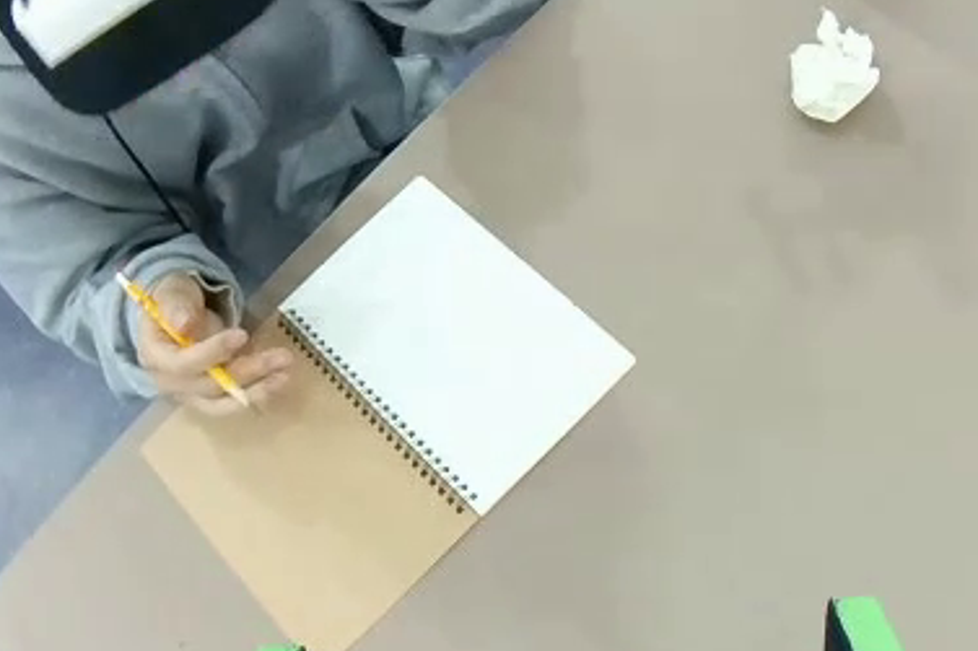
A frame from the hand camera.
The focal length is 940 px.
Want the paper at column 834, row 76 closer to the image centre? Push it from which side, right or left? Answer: Right
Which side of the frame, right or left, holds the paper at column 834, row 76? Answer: Right
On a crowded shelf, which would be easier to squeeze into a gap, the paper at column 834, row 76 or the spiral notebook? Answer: The paper
